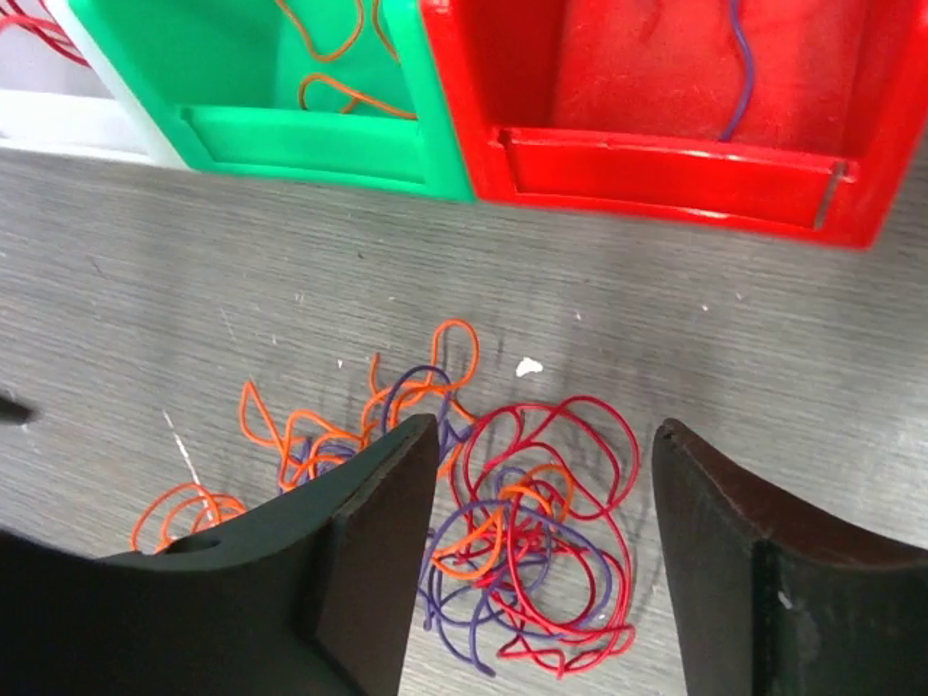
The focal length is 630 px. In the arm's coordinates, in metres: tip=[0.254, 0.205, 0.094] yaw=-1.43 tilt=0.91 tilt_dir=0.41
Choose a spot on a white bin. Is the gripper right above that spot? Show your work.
White bin: at (29, 102)
Where the gripper would land: (617, 403)
Offset right in the picture ≈ -0.225 m
Offset up in the picture ≈ 0.117 m
Picture right, in the arm's axes = (cos(yaw), sin(yaw)) = (cos(-1.43), sin(-1.43)) = (0.140, -0.990)
Picture up, in the arm's axes = (-sin(yaw), cos(yaw)) = (0.990, 0.140)
Move = offset right × picture right + offset up × picture up = -0.225 × (0.140, -0.990) + 0.117 × (0.990, 0.140) = (0.084, 0.239) m
Target = tip + move = (0.254, 0.205) + (0.084, 0.239) = (0.338, 0.444) m
Length of the move = √(0.084² + 0.239²) = 0.253 m
Lined up (within 0.02 m)? 0.253 ≥ 0.02, so no
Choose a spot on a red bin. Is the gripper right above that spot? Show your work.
Red bin: at (593, 86)
Where the gripper would land: (617, 403)
Offset right in the picture ≈ -0.006 m
Offset up in the picture ≈ 0.111 m
Picture right, in the arm's axes = (cos(yaw), sin(yaw)) = (cos(-1.43), sin(-1.43)) = (0.140, -0.990)
Picture up, in the arm's axes = (-sin(yaw), cos(yaw)) = (0.990, 0.140)
Move = offset right × picture right + offset up × picture up = -0.006 × (0.140, -0.990) + 0.111 × (0.990, 0.140) = (0.109, 0.021) m
Target = tip + move = (0.254, 0.205) + (0.109, 0.021) = (0.363, 0.226) m
Length of the move = √(0.109² + 0.021²) = 0.111 m
Lined up (within 0.02 m)? 0.111 ≥ 0.02, so no
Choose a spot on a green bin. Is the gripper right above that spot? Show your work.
Green bin: at (213, 61)
Where the gripper would land: (617, 403)
Offset right in the picture ≈ -0.141 m
Offset up in the picture ≈ 0.124 m
Picture right, in the arm's axes = (cos(yaw), sin(yaw)) = (cos(-1.43), sin(-1.43)) = (0.140, -0.990)
Picture up, in the arm's axes = (-sin(yaw), cos(yaw)) = (0.990, 0.140)
Move = offset right × picture right + offset up × picture up = -0.141 × (0.140, -0.990) + 0.124 × (0.990, 0.140) = (0.103, 0.157) m
Target = tip + move = (0.254, 0.205) + (0.103, 0.157) = (0.357, 0.362) m
Length of the move = √(0.103² + 0.157²) = 0.188 m
Lined up (within 0.02 m)? 0.188 ≥ 0.02, so no
